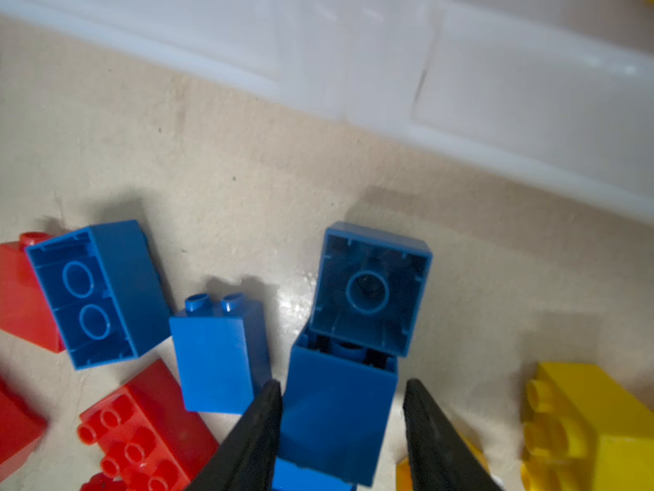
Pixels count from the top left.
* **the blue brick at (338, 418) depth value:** 8 centimeters
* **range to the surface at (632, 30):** 7 centimeters
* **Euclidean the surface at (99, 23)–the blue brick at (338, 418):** 12 centimeters
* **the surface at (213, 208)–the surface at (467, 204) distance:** 10 centimeters
